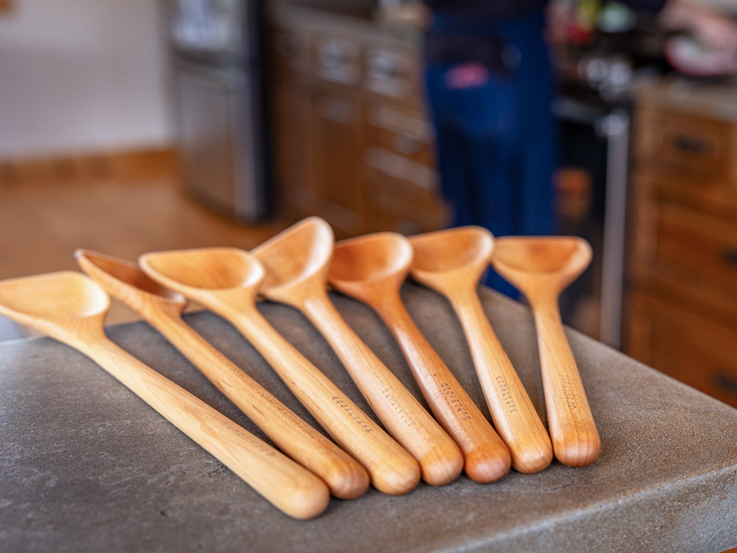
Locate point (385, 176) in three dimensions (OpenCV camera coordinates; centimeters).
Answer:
(6, -34, 291)

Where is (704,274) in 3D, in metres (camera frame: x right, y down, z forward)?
(0.76, 0.00, 1.94)

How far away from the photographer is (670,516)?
0.48 m

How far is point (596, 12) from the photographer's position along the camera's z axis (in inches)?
102

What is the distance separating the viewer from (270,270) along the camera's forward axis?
741 millimetres

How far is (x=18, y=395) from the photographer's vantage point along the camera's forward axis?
1.93 ft

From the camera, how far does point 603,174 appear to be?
2062 millimetres

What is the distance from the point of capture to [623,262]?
2116 mm

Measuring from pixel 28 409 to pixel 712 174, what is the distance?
5.34 feet

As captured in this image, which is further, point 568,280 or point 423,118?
point 423,118

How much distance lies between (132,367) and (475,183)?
5.47ft

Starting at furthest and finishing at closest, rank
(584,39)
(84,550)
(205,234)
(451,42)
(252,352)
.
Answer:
(205,234), (584,39), (451,42), (252,352), (84,550)

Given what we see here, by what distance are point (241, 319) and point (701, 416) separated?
12.8 inches

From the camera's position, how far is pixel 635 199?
6.67ft

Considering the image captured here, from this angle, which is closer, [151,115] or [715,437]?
[715,437]

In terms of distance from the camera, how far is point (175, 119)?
4.00 meters

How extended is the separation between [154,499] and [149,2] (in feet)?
14.5

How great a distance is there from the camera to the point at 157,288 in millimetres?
709

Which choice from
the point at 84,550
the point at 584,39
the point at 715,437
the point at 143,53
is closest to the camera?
the point at 84,550

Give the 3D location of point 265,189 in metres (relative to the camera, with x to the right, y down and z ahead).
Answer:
(-0.44, -0.37, 3.68)

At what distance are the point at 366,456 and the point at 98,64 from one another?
4407mm

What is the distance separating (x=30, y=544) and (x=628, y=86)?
72.0 inches

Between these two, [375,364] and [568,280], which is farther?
[568,280]
